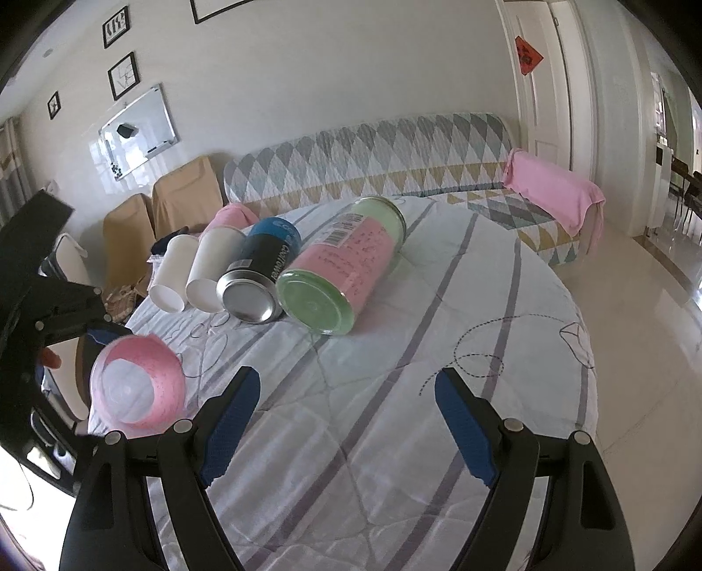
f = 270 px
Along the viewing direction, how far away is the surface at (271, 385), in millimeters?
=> roughly 184 millimetres
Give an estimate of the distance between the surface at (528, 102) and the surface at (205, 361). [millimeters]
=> roughly 2798 millimetres
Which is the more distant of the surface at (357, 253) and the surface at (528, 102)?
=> the surface at (528, 102)
